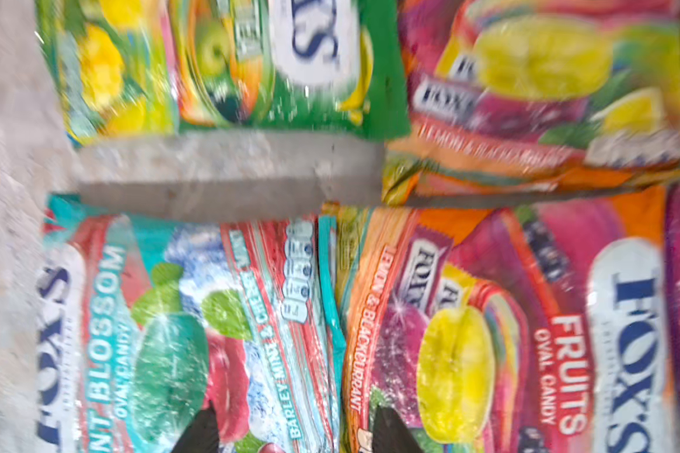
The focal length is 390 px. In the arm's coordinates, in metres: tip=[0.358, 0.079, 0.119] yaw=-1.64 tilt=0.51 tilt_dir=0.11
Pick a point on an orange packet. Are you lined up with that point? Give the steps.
Orange packet: at (511, 363)
Where the gripper would land: (306, 341)
Gap right in the picture ≈ 0.083 m
Gap up in the picture ≈ -0.006 m
Picture right, in the arm's axes = (cos(yaw), sin(yaw)) = (cos(-1.64), sin(-1.64)) = (-0.069, -0.998)
Picture up, in the arm's axes = (-sin(yaw), cos(yaw)) = (0.998, -0.069)
Move = gap right · picture right + gap up · picture up = 0.083 · (-0.069, -0.998) + (-0.006) · (0.998, -0.069) = (-0.012, -0.082) m
Goal = tip + move = (0.358, 0.079) + (-0.012, -0.082) = (0.346, -0.003) m
Length of the move = √((-0.012)² + (-0.082)²) = 0.083 m
Lined up (within 0.02 m)? 0.083 ≥ 0.02, so no
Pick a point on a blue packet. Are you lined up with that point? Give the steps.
Blue packet: at (148, 346)
Where the gripper would land: (306, 341)
Gap right in the picture ≈ -0.066 m
Gap up in the picture ≈ -0.002 m
Picture right, in the arm's axes = (cos(yaw), sin(yaw)) = (cos(-1.64), sin(-1.64)) = (-0.069, -0.998)
Picture up, in the arm's axes = (-sin(yaw), cos(yaw)) = (0.998, -0.069)
Move = gap right · picture right + gap up · picture up = -0.066 · (-0.069, -0.998) + (-0.002) · (0.998, -0.069) = (0.003, 0.066) m
Goal = tip + move = (0.358, 0.079) + (0.003, 0.066) = (0.361, 0.145) m
Length of the move = √(0.003² + 0.066²) = 0.066 m
Lined up (within 0.02 m)? 0.066 ≥ 0.02, so no
